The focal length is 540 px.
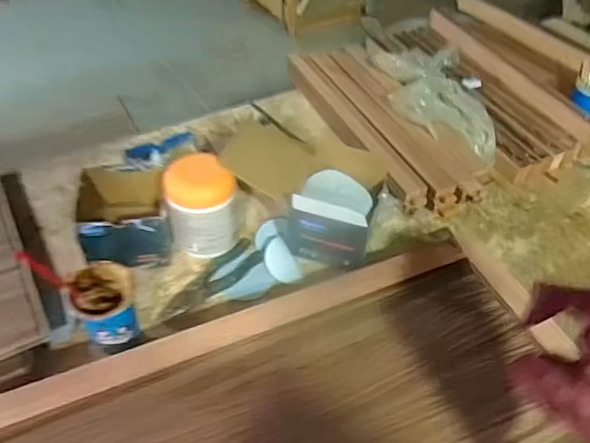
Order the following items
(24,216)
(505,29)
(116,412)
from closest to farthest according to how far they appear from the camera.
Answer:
1. (116,412)
2. (24,216)
3. (505,29)

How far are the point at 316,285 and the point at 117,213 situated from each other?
360 mm

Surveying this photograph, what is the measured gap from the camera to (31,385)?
72.4 centimetres

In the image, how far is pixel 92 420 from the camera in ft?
2.24

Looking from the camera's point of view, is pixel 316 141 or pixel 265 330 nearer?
pixel 265 330

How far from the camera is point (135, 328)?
0.76 metres

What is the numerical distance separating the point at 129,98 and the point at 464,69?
1962 millimetres

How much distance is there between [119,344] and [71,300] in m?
0.09

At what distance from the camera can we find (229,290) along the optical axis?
2.843 ft

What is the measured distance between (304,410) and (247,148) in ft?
1.46

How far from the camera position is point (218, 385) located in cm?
71.4

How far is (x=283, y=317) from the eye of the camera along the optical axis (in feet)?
2.65

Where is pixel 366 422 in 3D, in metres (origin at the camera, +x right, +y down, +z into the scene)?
(0.091, 0.254, 0.678)

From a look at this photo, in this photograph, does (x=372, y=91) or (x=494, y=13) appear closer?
(x=372, y=91)

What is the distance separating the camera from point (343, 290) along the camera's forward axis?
33.10 inches

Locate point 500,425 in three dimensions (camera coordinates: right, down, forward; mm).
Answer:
(268, 266, 689)

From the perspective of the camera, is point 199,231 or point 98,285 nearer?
point 98,285

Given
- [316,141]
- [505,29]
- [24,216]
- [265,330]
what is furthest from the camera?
[505,29]

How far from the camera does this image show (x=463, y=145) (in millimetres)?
1057

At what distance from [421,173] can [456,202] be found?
0.273 ft

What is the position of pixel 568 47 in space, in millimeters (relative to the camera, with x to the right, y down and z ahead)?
(727, -463, 1394)

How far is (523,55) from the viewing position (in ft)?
4.57

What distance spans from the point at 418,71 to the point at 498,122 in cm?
22.0
